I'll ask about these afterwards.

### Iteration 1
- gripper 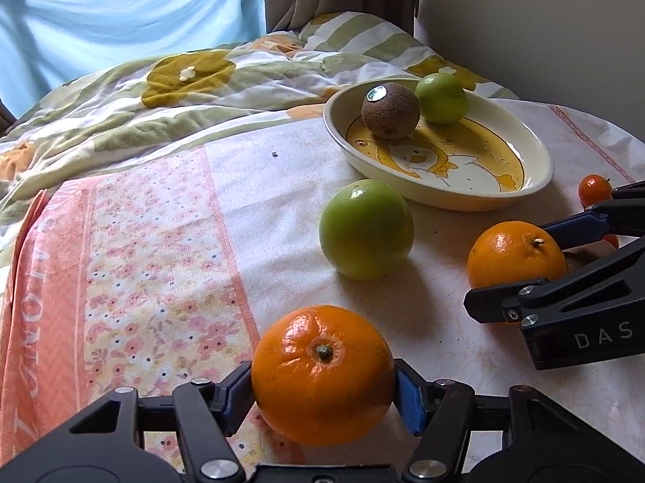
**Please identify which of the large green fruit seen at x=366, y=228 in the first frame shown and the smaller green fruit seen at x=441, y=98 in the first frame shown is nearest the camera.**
The large green fruit


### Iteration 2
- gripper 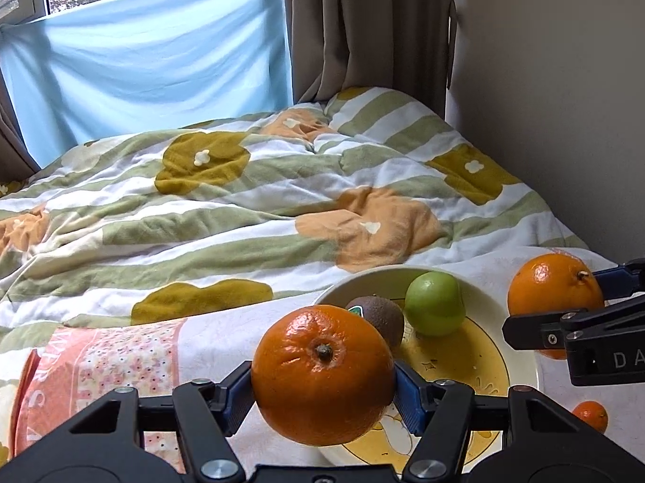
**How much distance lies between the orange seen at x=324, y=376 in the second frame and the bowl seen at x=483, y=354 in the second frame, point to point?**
21.3 cm


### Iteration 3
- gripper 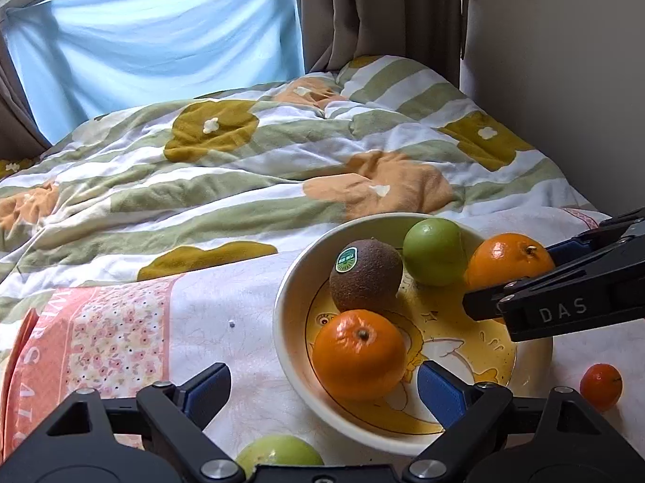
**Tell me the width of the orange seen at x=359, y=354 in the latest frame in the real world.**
5.7 cm

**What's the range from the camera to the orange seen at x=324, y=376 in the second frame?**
11.4 cm

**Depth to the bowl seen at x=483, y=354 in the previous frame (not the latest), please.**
27.5 cm

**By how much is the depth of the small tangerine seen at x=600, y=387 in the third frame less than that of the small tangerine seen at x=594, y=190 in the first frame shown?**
4.7 cm

